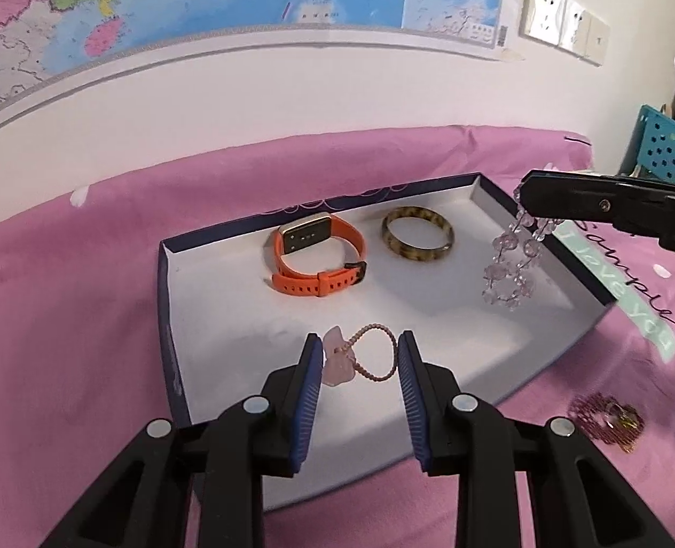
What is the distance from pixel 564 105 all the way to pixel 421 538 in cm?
60.4

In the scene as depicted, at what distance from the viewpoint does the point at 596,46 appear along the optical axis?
315mm

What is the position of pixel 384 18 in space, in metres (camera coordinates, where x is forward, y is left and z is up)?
(0.243, -0.041, 0.244)

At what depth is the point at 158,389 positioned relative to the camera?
169 millimetres

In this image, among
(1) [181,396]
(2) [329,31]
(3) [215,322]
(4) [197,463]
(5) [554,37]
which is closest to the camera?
(4) [197,463]

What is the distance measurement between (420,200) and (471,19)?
23.0 cm

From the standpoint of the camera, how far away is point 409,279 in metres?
0.236

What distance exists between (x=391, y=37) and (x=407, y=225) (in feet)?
0.632

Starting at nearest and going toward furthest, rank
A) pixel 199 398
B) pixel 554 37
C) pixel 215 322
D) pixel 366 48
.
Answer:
pixel 199 398 < pixel 215 322 < pixel 366 48 < pixel 554 37

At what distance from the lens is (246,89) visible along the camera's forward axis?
10.00 inches

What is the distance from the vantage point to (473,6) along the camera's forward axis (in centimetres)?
24.9

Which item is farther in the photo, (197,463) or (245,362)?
(245,362)

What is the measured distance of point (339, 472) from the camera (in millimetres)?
144

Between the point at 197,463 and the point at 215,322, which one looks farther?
the point at 215,322

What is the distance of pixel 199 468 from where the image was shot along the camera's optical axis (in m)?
0.067

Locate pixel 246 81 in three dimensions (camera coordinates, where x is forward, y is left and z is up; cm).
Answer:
(24.9, 8.4, 17.0)

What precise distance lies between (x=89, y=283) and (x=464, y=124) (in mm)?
448

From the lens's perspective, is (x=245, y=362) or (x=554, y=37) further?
(x=554, y=37)

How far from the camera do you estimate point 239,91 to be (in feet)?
0.830

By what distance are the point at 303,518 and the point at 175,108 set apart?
0.314m

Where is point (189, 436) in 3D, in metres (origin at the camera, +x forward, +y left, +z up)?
(0.072, 0.039, -0.043)

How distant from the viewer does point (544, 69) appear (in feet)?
1.106

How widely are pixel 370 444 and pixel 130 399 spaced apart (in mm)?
144
